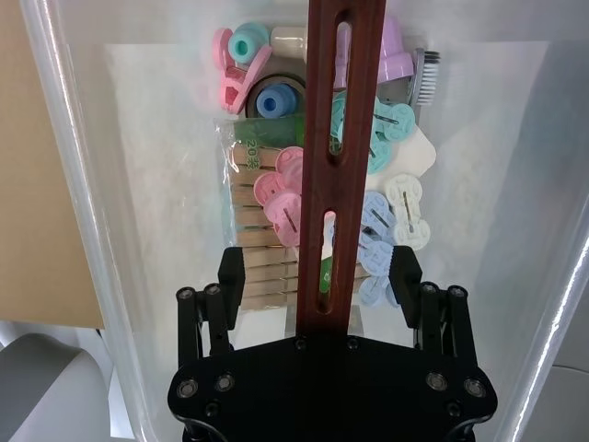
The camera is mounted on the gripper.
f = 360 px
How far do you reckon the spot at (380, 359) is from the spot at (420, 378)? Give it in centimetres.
1.3 centimetres
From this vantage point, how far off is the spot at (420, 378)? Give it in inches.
4.4 inches
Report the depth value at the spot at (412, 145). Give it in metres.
0.237 metres
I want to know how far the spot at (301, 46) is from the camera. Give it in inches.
8.8 inches
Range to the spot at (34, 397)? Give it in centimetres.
42.0 centimetres
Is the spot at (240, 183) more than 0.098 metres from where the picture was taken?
yes
